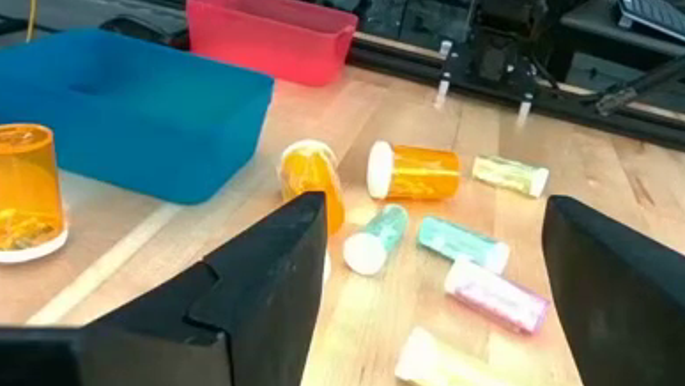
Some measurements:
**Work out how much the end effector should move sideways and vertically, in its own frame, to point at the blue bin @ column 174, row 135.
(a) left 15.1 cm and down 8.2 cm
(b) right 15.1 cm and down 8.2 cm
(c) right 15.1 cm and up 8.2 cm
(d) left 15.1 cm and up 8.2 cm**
(a)

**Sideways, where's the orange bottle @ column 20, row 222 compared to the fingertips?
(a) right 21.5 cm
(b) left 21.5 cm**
(b)

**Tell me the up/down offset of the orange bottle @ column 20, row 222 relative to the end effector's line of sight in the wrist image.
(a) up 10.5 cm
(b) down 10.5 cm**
(b)

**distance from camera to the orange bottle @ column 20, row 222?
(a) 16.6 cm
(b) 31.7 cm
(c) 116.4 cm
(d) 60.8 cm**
(b)

